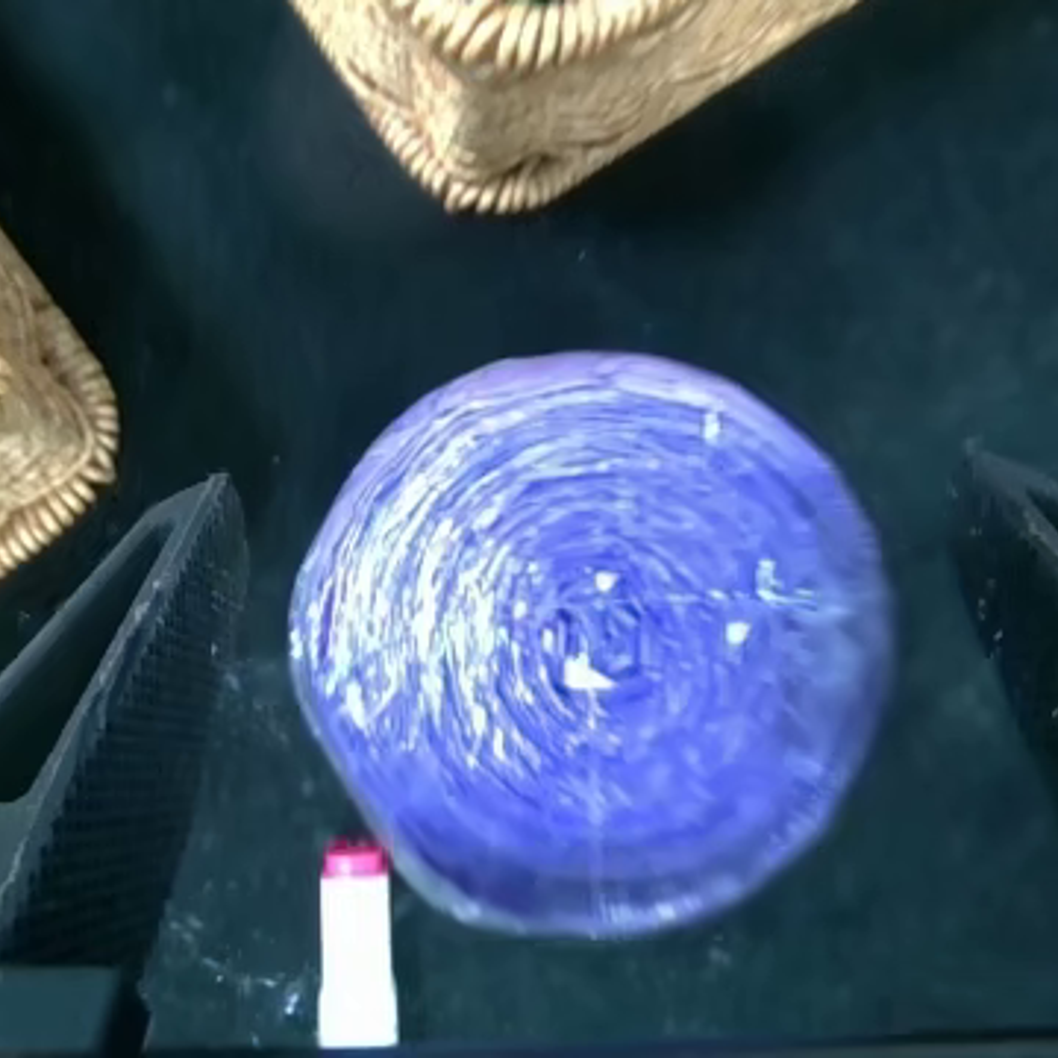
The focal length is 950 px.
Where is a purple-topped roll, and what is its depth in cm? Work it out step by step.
Pixel: (598, 627)
Opposite edges: (438, 392), (757, 886)
Size in pixels = √((757 - 438)² + (886 - 392)²) = 588 px
Physical size ≈ 6.2 cm
Distance = focal length · physical size / size in pixels = 950 · 6.2 / 588 = 10.0 cm
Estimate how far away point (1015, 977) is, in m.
0.217
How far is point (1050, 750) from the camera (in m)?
0.095
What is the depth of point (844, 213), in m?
0.225
